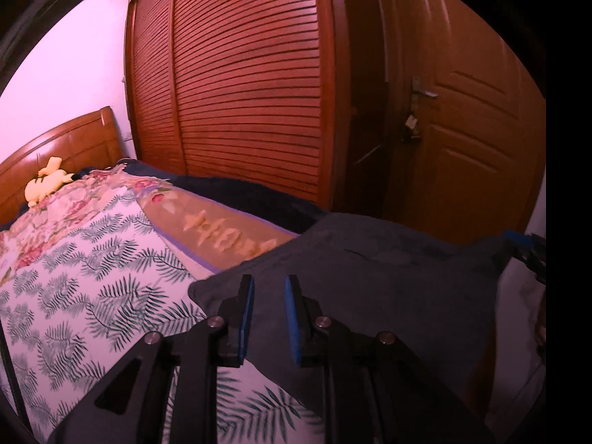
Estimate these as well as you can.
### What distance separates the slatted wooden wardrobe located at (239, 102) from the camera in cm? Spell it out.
fifty-four centimetres

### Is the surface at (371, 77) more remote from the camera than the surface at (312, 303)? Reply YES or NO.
YES

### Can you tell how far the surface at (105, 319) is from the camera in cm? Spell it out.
twenty-eight centimetres

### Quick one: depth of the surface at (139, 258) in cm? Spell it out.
forty-one centimetres

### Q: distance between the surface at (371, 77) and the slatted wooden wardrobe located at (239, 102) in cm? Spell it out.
forty-one centimetres

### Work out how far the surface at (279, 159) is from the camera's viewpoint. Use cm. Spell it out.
fifty-six centimetres

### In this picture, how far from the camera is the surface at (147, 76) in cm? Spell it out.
eighty centimetres

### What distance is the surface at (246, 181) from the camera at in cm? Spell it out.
fifty-six centimetres

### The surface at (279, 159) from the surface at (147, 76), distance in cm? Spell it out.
one hundred one centimetres

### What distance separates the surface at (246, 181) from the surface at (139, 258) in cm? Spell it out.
thirty-four centimetres

